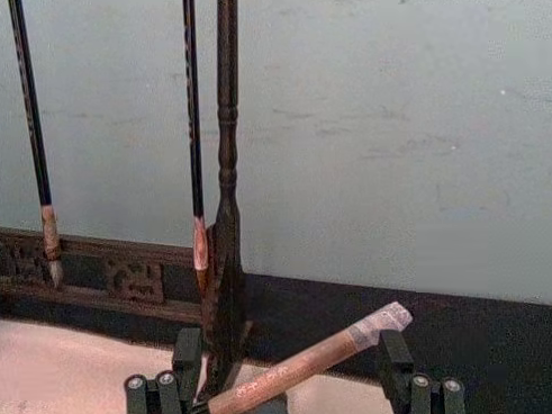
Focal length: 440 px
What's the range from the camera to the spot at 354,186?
It's about 45.7 centimeters away.
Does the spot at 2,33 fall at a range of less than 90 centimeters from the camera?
yes
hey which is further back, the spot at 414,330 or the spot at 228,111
The spot at 414,330, it's more distant.
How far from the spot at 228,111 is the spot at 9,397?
Best guess: 26.7 centimeters.
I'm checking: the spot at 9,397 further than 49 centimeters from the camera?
no
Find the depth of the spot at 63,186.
Maybe 54.0 centimeters.
